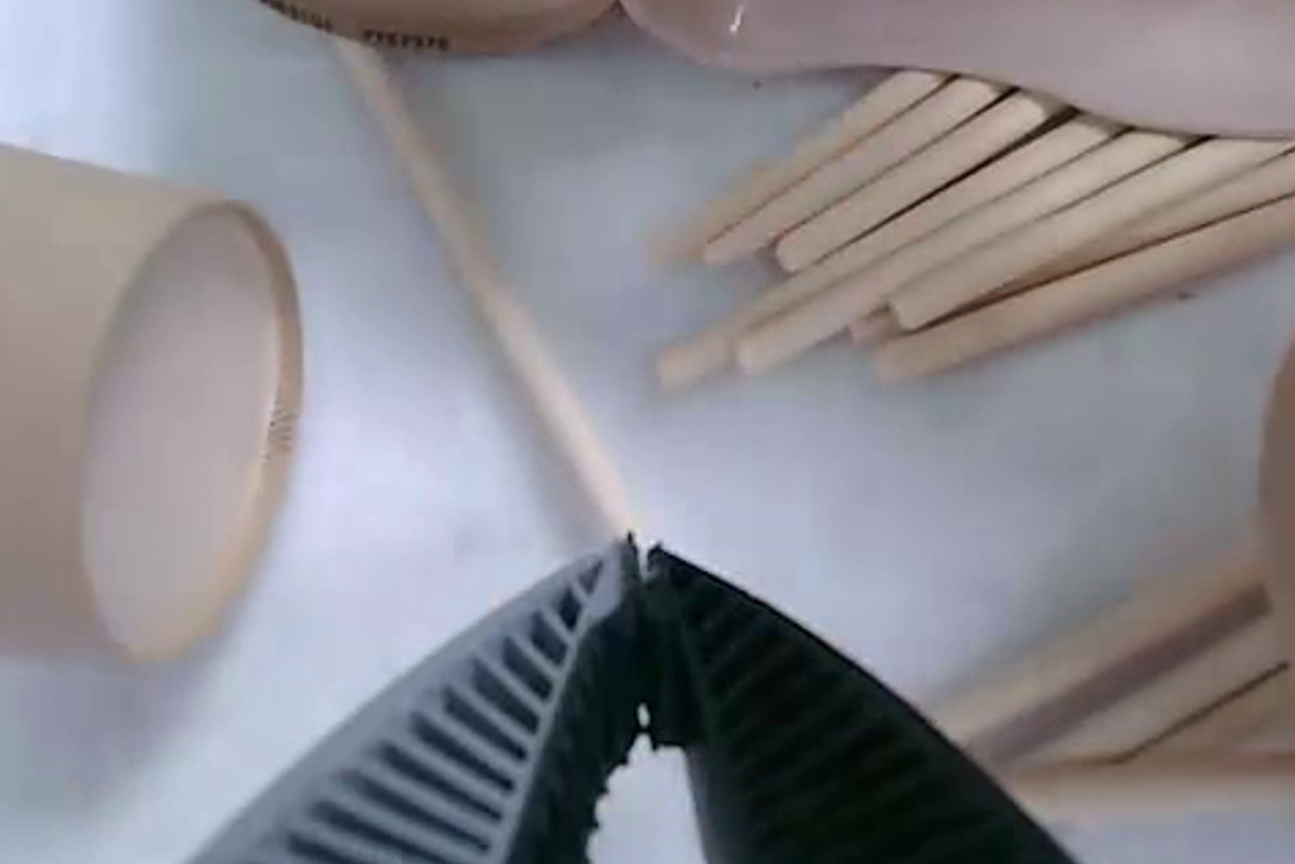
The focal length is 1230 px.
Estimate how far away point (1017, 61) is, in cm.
16.7
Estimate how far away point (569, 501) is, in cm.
16.1
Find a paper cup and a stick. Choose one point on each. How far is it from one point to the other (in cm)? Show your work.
Paper cup: at (66, 343), depth ≈ 11.5 cm
Stick: at (1045, 310), depth ≈ 15.7 cm
Gap across the image ≈ 10.2 cm
Depth gap = 15.7 - 11.5 = 4.2 cm
Total distance = √(gap across the image² + depth gap²) = √(10.2² + 4.2²) = 11.0 cm
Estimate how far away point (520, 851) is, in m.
0.09
